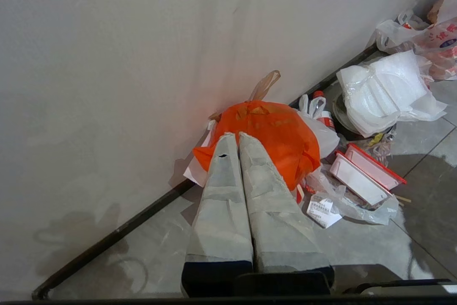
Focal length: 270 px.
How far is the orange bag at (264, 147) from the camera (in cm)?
53.5
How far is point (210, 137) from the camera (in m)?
0.579
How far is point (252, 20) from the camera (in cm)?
45.5
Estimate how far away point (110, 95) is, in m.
0.377
